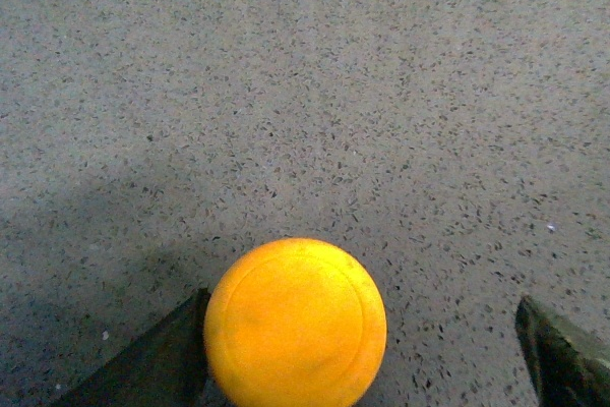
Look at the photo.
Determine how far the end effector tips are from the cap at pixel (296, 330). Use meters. Looks like 0.025 m.
